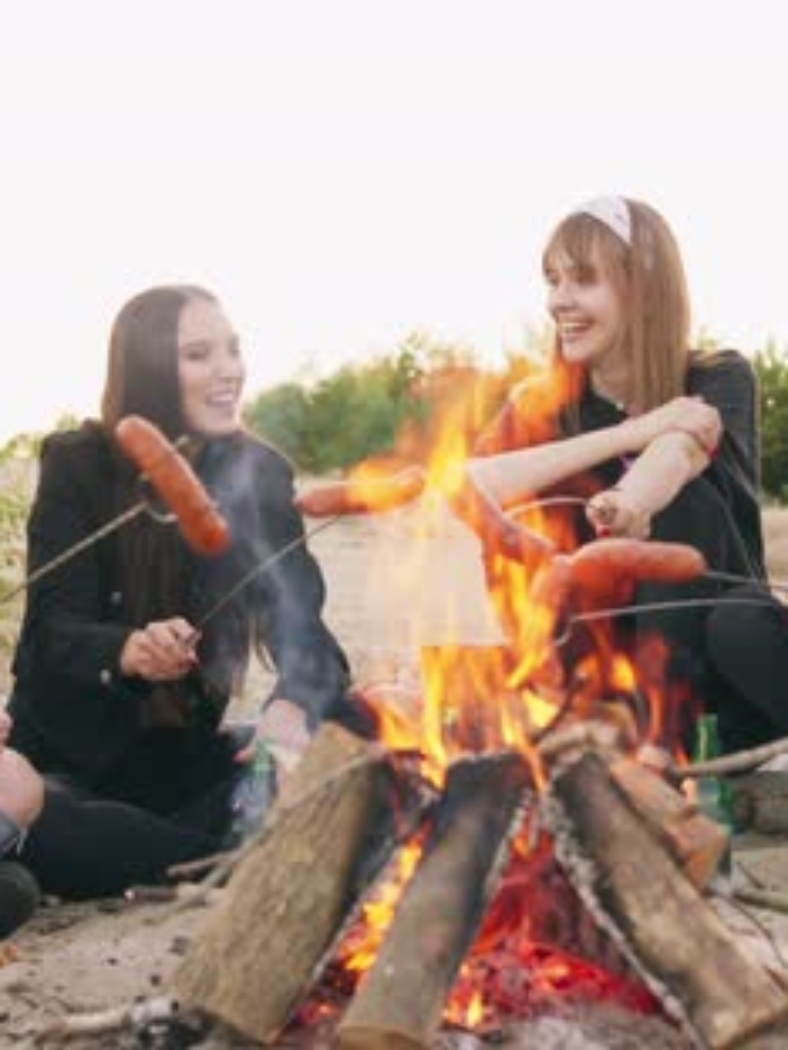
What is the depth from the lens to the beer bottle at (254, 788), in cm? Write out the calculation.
Edges: (266, 744), (234, 847)
Physical size parallel to the image plane ~ 28.1 cm
Size in pixels = sqrt((266 - 234)**2 + (847 - 744)**2) = 108 px
Focal length ~ 2050 px
Depth = focal length * physical size / size in pixels = 2050 * 28.1 / 108 = 533.4 cm
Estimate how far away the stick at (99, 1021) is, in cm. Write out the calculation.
Edges: (37, 1038), (179, 1007)
Physical size parallel to the image plane ~ 25.6 cm
Size in pixels = sqrt((179 - 37)**2 + (1038 - 1007)**2) = 145 px
Depth = focal length * physical size / size in pixels = 2050 * 25.6 / 145 = 361.9 cm
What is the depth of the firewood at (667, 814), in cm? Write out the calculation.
Edges: (611, 755), (710, 885)
Physical size parallel to the image plane ~ 28.5 cm
Size in pixels = sqrt((710 - 611)**2 + (885 - 755)**2) = 163 px
Depth = focal length * physical size / size in pixels = 2050 * 28.5 / 163 = 358.4 cm
